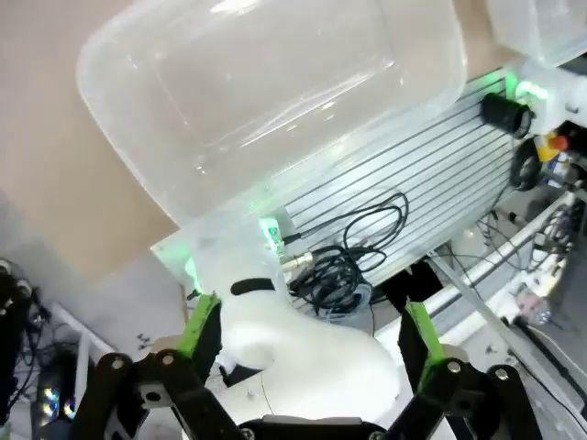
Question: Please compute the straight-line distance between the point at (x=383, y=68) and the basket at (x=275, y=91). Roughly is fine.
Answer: 0.14 metres

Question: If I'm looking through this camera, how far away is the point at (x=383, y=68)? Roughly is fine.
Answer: 0.37 metres

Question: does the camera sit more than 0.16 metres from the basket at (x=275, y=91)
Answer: yes

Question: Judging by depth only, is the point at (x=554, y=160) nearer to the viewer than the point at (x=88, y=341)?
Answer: yes

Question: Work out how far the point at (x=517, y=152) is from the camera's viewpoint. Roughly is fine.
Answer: 0.75 metres

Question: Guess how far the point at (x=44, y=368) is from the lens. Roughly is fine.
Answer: 1.52 metres

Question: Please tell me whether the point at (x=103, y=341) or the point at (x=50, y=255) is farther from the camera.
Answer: the point at (x=103, y=341)

